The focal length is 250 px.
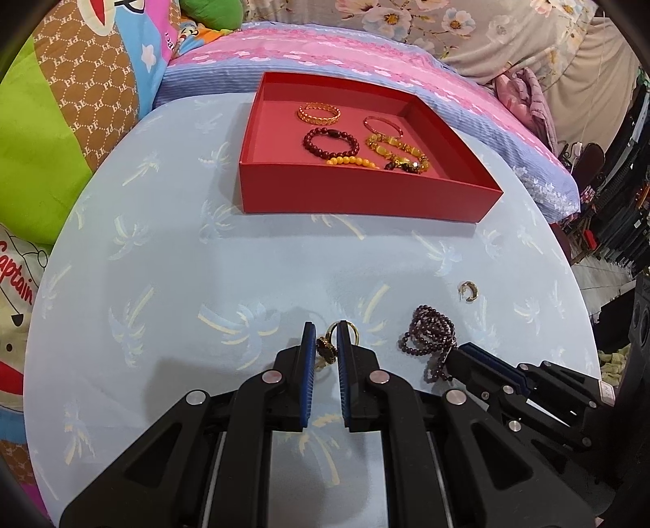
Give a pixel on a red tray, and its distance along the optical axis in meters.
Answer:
(365,193), 0.182 meters

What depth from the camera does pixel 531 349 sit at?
0.167 meters

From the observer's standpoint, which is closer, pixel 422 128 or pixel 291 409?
pixel 291 409

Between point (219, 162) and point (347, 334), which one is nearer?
point (347, 334)

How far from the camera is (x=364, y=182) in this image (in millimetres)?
173

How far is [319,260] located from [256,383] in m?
0.113

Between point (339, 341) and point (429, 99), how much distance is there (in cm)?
49.9

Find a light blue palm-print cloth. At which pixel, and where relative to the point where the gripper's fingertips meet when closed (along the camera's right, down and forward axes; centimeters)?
[243,264], offset (-5.6, -3.4, 3.4)

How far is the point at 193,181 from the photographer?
0.197 m

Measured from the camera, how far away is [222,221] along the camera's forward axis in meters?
0.180

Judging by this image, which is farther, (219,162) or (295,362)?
(219,162)

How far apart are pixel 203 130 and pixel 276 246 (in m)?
0.198

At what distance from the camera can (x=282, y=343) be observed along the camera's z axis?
0.143m

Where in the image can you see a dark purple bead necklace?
(430, 337)

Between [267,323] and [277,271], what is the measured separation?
0.122ft

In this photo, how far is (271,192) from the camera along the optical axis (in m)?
0.170

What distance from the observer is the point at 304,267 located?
172 millimetres

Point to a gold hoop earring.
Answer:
(469, 291)

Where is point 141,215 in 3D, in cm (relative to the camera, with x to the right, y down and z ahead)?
(-15.7, -4.2, 16.9)

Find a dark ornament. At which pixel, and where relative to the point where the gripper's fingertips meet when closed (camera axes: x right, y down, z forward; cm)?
(327, 349), offset (0.1, 1.4, 0.8)

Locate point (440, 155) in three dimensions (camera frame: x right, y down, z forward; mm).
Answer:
(153, -143, 284)

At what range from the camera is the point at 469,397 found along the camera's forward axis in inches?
2.41
